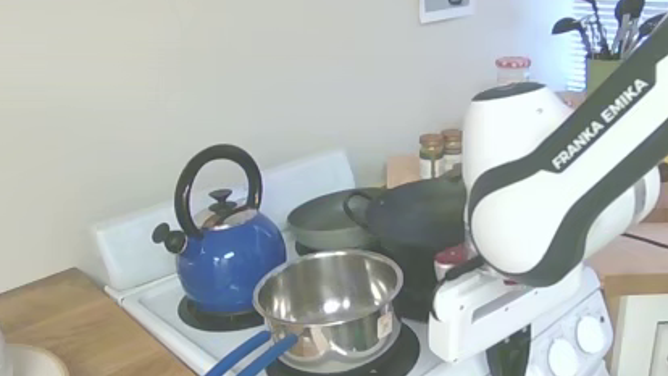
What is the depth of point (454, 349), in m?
0.603
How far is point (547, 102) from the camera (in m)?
0.548
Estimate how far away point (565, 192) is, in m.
0.434
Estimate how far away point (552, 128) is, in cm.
54.1
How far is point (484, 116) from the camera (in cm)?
56.2
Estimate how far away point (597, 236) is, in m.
0.469
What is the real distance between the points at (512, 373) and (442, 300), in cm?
15.1
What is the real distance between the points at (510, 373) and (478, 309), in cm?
11.5
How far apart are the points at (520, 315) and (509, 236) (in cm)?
21.5
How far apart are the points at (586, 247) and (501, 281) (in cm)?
16.6
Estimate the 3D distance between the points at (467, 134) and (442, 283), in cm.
14.0
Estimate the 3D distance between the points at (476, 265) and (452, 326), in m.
0.064
